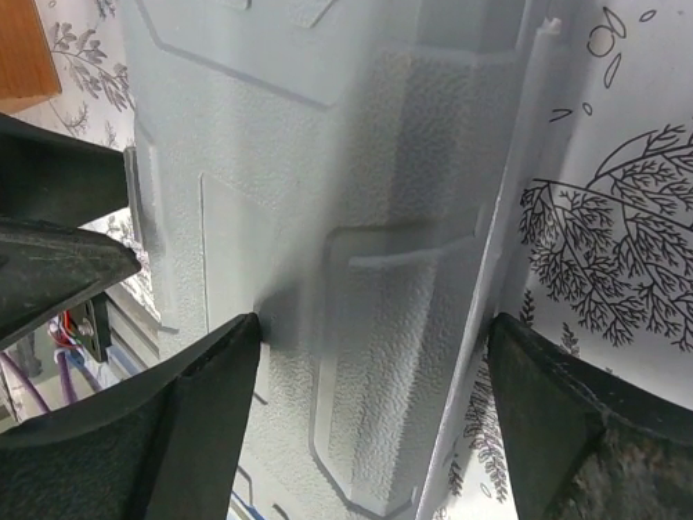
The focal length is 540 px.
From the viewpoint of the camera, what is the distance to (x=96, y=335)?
40.7cm

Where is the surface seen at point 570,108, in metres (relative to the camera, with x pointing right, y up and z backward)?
(0.050, 0.034, -0.118)

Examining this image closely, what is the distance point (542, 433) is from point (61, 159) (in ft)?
0.62

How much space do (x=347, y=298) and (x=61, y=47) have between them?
10.82 inches

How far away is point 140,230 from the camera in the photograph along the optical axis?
185 millimetres

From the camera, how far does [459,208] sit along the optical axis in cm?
10.6

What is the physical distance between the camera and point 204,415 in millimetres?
103

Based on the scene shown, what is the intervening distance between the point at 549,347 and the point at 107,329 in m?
0.37

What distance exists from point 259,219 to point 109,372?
35.7 cm

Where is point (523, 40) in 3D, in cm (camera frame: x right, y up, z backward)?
(3.2, 3.9, -9.5)

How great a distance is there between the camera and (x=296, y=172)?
117mm

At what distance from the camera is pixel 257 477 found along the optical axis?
7.21 inches

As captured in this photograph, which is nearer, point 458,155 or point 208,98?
point 458,155

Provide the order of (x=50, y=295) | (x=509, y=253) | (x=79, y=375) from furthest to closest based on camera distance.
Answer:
(x=79, y=375)
(x=50, y=295)
(x=509, y=253)

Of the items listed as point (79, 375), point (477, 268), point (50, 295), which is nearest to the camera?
point (477, 268)

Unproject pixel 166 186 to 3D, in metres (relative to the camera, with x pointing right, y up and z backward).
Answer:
(-0.053, 0.022, -0.163)

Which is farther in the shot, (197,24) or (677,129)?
(197,24)

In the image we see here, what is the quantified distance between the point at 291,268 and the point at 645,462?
3.45 inches

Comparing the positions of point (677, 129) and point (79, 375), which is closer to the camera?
point (677, 129)

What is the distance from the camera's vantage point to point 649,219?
4.48 inches

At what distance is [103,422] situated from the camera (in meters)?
0.07

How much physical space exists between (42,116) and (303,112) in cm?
32.4

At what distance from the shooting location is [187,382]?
0.10 m
